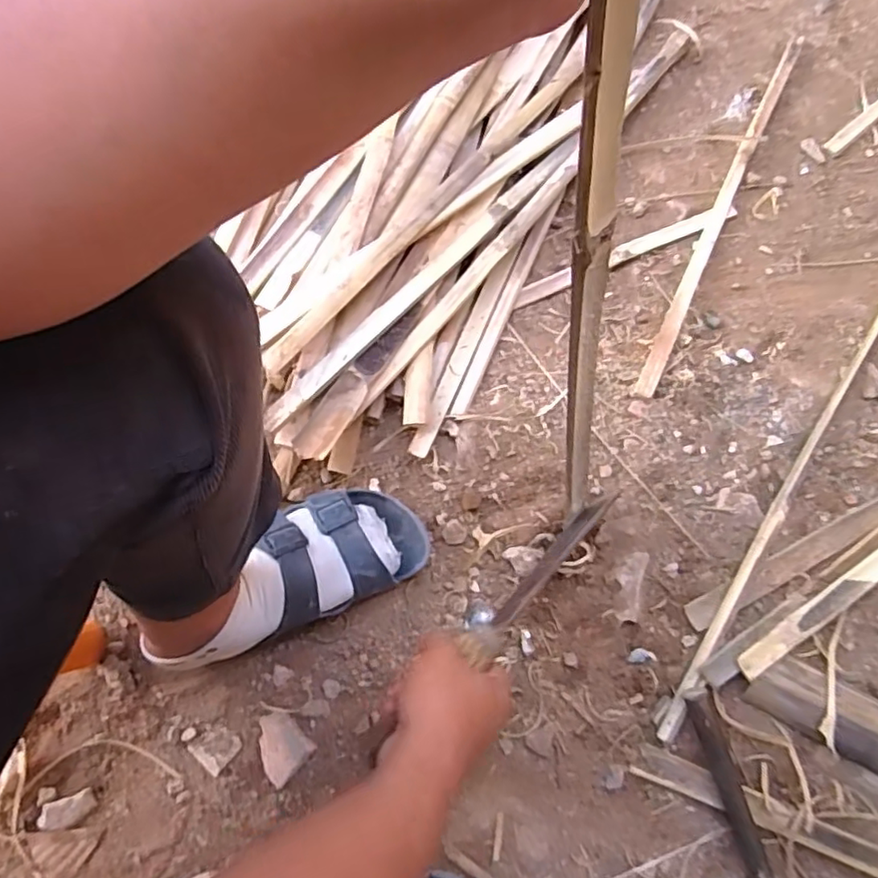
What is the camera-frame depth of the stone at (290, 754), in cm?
57.7
